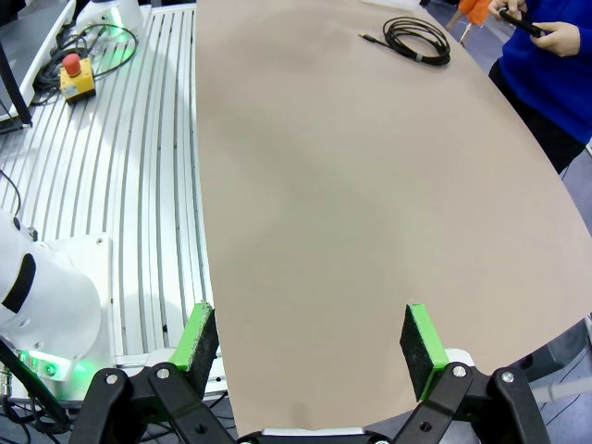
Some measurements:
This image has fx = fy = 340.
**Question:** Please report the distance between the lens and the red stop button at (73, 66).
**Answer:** About 52.3 cm.

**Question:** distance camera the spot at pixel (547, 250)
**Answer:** About 38.3 cm.

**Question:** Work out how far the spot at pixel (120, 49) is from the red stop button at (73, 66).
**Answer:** About 22.0 cm.

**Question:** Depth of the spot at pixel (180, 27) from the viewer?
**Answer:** About 77.3 cm.

